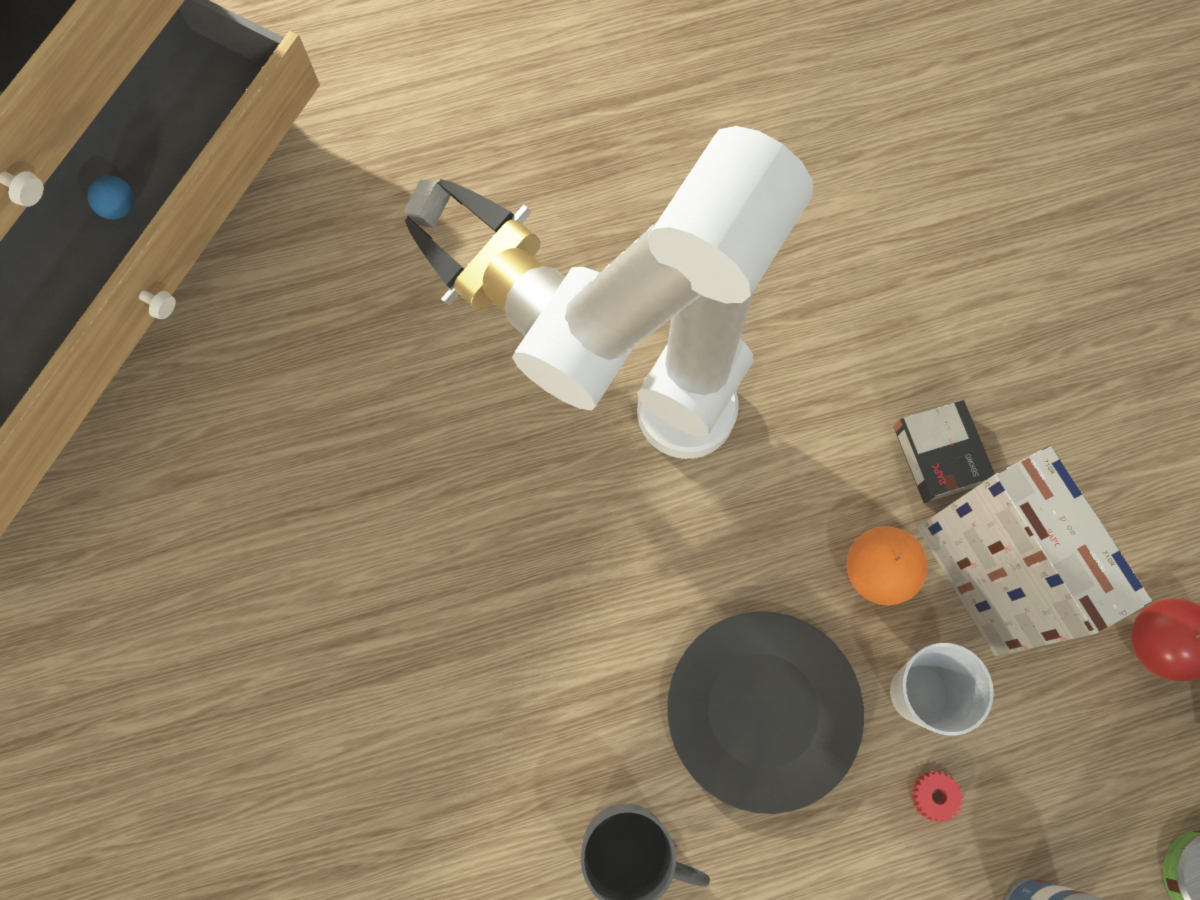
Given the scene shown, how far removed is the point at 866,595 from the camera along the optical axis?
41.49 inches

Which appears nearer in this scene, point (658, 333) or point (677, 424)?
point (677, 424)

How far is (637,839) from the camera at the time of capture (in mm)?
1029

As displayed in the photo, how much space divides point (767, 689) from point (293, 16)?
0.946m

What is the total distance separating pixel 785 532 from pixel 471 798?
412 mm

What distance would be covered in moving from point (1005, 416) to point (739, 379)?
0.325 m

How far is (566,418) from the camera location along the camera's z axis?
3.756 ft

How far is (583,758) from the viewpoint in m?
1.052

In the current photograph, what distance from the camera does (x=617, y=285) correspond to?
0.786 metres

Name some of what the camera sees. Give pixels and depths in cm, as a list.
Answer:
- box (943, 451): 110.6 cm
- mug (632, 856): 102.5 cm

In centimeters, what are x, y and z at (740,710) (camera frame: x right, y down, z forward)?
(13.9, 25.8, 106.1)

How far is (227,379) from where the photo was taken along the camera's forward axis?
1.155 m

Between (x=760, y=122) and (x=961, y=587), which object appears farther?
(x=760, y=122)

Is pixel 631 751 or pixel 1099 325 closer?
pixel 631 751

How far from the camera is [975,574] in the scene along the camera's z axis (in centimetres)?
102.9

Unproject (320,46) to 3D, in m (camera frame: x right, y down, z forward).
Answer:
(-0.330, -0.476, 1.266)

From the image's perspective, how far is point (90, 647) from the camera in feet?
3.542

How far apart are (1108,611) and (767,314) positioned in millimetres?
476
